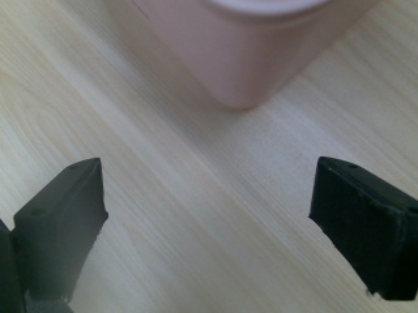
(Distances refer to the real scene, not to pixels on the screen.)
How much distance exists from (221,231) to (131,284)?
73 millimetres

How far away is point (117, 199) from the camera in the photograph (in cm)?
19.5

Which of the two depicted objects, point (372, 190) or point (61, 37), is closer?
point (372, 190)

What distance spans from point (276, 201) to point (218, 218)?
0.039m

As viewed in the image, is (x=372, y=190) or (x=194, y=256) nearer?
(x=372, y=190)

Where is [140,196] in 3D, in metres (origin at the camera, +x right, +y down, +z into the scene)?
(-0.048, 0.028, 0.194)

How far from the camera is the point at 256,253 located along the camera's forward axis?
187mm

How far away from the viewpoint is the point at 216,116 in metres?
0.193

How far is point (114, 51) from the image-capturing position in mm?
200

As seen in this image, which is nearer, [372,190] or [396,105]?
[372,190]

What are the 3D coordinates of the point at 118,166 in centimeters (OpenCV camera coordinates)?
(-6.4, 0.7, 19.6)

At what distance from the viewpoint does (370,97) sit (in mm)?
188

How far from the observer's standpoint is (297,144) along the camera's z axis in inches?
7.46

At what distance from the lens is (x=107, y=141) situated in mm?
198

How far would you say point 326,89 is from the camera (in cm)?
19.0

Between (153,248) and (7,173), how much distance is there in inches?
4.95

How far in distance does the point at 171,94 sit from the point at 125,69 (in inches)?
1.53
